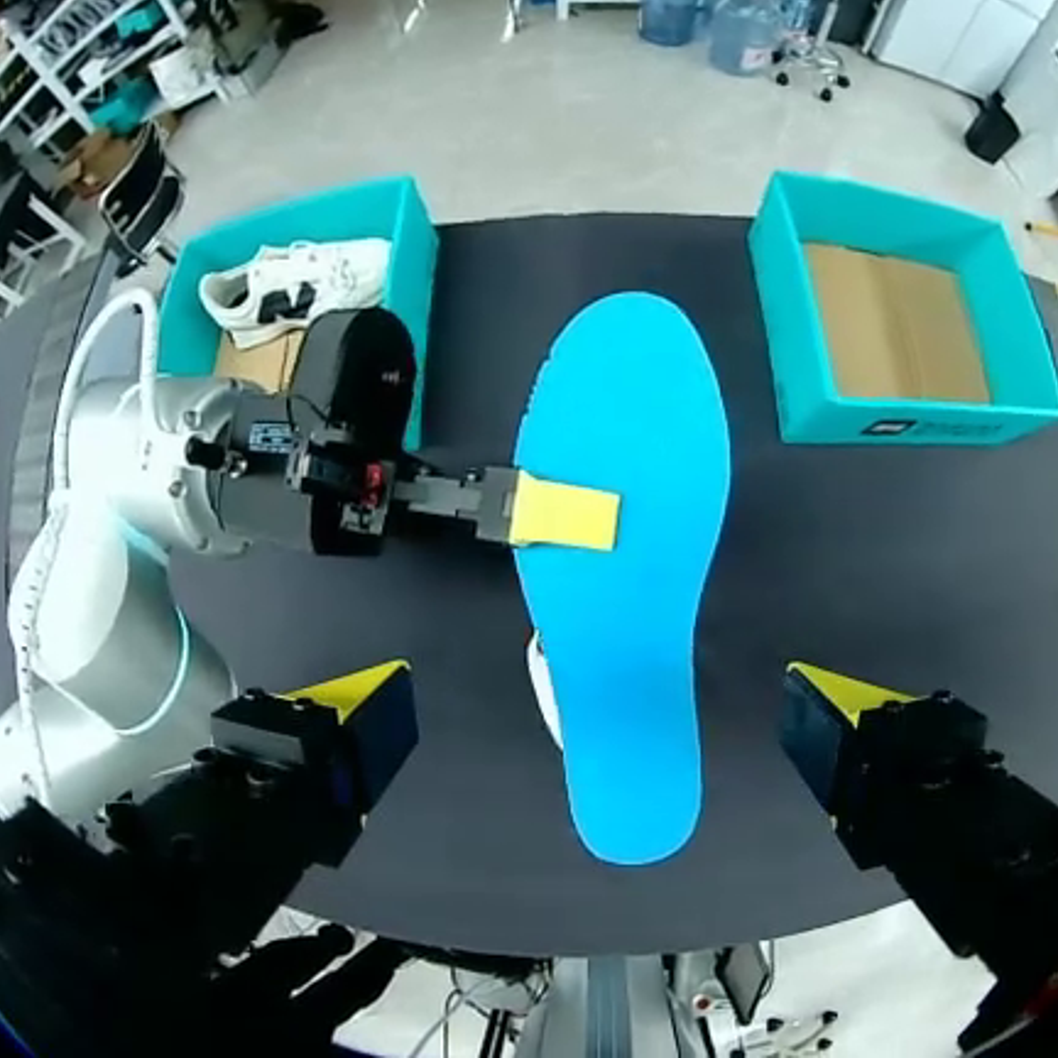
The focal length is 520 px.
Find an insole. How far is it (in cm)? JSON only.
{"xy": [625, 547], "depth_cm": 19.7}
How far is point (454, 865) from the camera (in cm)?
47.8
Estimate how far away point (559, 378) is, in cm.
21.3
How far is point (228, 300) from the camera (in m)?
0.511
